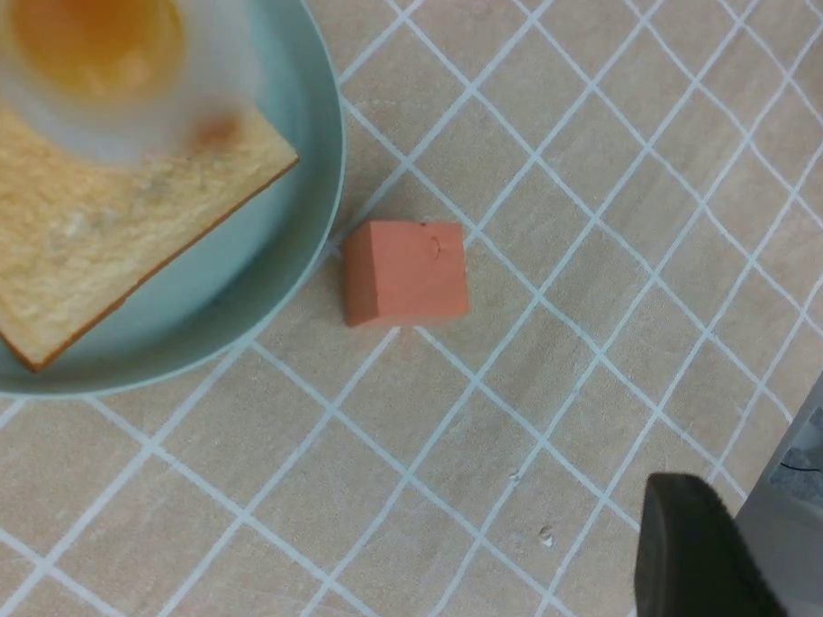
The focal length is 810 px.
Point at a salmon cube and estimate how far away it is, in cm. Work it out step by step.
Position in the image: (406, 271)
Edges: (344, 274), (466, 270)
Apparent size = √((466 - 344)² + (274 - 270)²) = 122 px
True size ≈ 4.5 cm
Depth = focal length · true size / apparent size = 810 · 4.5 / 122 = 29.9 cm
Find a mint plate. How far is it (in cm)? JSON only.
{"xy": [312, 223], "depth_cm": 29.5}
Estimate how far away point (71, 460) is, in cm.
26.6
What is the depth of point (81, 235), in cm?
25.9
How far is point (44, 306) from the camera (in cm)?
25.3
